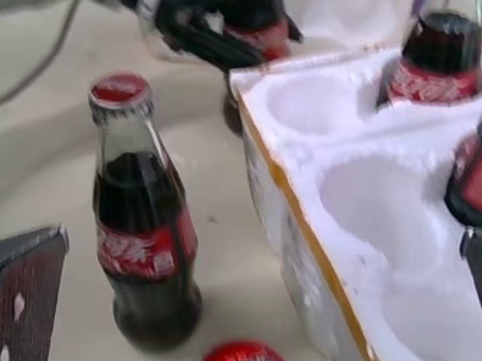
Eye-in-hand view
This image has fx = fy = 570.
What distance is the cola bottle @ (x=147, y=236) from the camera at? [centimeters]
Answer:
29.3 centimeters
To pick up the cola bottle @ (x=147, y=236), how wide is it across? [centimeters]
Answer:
4.8 centimeters
